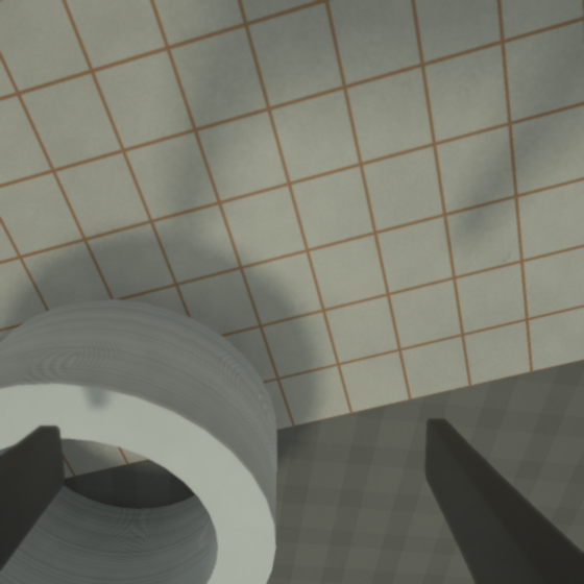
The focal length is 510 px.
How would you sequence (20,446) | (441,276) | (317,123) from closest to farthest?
1. (20,446)
2. (317,123)
3. (441,276)

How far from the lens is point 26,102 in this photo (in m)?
0.142

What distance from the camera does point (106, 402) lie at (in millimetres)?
125

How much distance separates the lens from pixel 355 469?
20.0cm

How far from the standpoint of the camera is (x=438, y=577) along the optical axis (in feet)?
0.742

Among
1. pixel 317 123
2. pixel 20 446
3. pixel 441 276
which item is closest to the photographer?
pixel 20 446

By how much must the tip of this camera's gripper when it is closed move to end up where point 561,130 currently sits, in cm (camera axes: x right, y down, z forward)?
(8.8, -8.2, 3.4)

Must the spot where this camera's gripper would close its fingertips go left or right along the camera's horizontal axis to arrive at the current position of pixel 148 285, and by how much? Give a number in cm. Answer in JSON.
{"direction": "left", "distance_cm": 3.6}

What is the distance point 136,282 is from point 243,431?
0.059 m

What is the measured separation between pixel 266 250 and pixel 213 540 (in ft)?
0.314

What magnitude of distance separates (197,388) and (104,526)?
9.4cm

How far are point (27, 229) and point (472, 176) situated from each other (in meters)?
0.136

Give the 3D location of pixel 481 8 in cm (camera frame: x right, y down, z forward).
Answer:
(5.0, -7.4, 13.5)

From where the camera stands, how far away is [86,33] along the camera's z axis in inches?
5.32

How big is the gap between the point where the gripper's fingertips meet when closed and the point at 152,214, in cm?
7.9

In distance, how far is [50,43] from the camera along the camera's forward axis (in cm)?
13.6

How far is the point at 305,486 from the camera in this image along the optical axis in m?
0.203

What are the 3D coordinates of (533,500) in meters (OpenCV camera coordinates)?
(0.098, 0.085, 0.208)

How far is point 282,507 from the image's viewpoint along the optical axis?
20.7cm

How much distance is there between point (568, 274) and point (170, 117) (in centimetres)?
13.4

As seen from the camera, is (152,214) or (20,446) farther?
(152,214)

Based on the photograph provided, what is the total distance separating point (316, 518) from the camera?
8.27 inches

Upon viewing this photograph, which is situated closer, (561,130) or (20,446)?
(20,446)

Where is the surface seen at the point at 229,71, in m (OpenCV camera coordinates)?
(-0.017, -0.060, 0.140)

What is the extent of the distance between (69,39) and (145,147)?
33mm

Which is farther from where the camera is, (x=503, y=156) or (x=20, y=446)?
(x=503, y=156)
